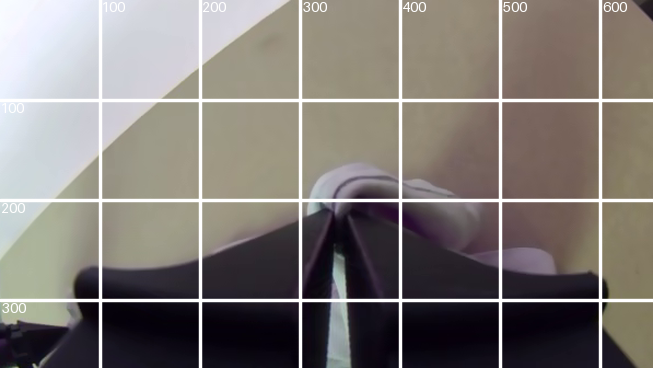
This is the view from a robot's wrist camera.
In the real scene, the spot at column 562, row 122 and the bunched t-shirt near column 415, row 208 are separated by 6 in, point to point.
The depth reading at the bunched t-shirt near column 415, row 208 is 6 in.
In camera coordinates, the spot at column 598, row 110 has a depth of 9 in.
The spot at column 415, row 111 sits 11 in from the camera.
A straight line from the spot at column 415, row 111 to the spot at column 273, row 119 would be 5 in long.
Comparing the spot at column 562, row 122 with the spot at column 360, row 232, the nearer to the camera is the spot at column 360, row 232.
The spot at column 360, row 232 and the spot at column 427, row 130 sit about 8 in from each other.
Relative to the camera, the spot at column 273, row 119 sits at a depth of 14 in.
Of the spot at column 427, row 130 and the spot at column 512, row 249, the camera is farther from the spot at column 427, row 130.
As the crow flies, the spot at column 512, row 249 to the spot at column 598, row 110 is 5 in.
